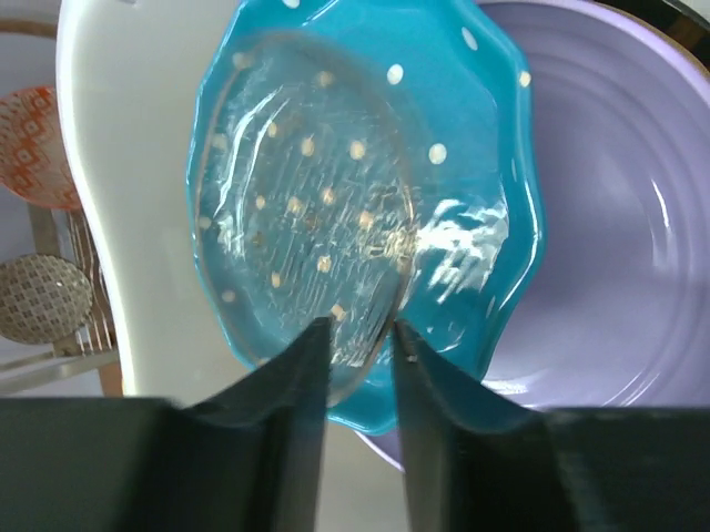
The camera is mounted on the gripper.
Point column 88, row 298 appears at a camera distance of 587 millimetres.
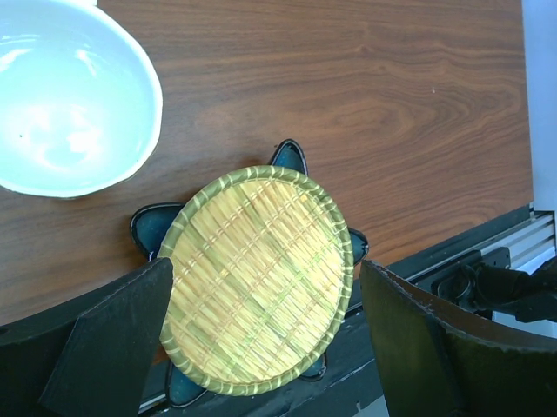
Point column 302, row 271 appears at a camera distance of 294 millimetres.
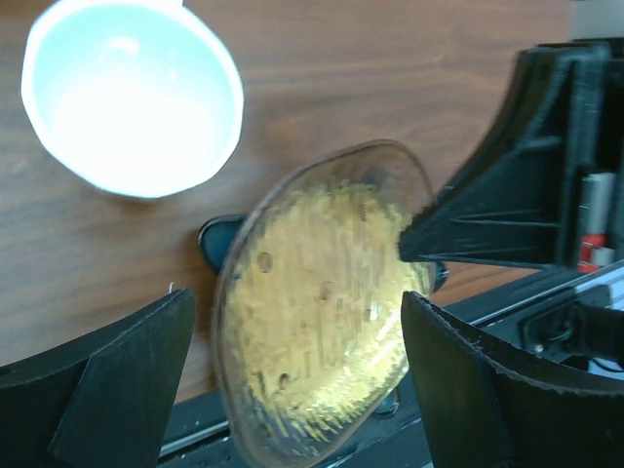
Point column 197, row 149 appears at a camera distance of 169 millimetres.
